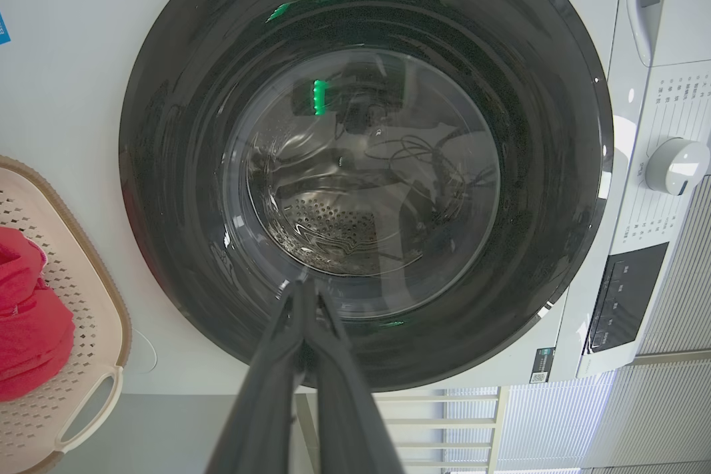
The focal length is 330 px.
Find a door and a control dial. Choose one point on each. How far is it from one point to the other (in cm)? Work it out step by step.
Door: at (167, 197), depth: about 33.1 cm
Control dial: at (678, 163), depth: about 28.1 cm
Difference in the image plane: about 48.1 cm
Depth difference = 33.1 - 28.1 = 5.0 cm
Total distance = sqrt(difference in the image plane^2 + depth difference^2) = sqrt(48.1^2 + 5.0^2) = 48.4 cm
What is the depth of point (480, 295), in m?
0.351
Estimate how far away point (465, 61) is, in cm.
27.5
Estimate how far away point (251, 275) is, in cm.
38.9
